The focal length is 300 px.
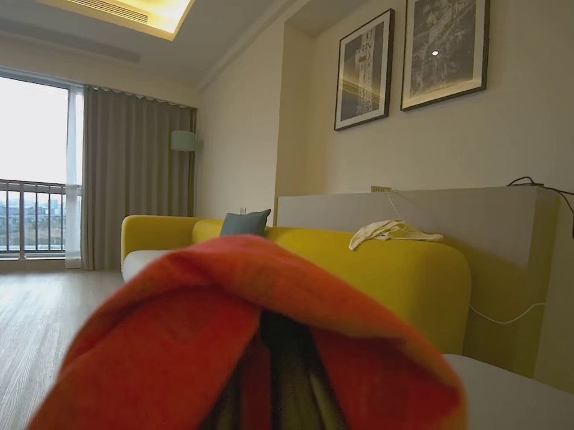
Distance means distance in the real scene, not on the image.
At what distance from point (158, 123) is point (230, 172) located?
3.990 ft

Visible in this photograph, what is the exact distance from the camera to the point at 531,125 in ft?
3.627

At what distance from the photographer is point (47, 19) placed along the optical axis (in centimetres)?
212.5

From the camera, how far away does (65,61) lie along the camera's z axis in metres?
2.548

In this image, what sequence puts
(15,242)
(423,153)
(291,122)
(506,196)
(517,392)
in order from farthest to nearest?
(15,242) > (291,122) > (423,153) > (506,196) > (517,392)

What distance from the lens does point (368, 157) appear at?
1682mm

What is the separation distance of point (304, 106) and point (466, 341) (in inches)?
64.83

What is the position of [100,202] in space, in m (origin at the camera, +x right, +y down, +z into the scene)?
(-1.889, -0.130, 2.828)

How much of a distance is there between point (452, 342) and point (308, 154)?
4.775 feet

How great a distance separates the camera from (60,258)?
2720 mm

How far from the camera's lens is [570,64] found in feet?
3.338

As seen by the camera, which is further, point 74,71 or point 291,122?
point 74,71

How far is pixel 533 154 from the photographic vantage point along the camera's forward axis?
1099 mm

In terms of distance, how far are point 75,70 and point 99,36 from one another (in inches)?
19.48

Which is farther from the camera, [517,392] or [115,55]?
[115,55]

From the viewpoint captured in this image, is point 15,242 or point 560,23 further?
point 15,242

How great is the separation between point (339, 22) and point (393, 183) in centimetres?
113.5

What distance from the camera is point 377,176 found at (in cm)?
162.6

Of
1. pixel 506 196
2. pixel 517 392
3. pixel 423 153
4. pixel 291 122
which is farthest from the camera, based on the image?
pixel 291 122

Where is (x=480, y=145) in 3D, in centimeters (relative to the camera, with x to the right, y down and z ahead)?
(75.6, -27.4, 123.6)

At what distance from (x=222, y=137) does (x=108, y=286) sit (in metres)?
1.640

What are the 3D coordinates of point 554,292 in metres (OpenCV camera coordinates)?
(0.844, 0.245, 1.002)

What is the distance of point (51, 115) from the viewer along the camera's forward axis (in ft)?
8.864
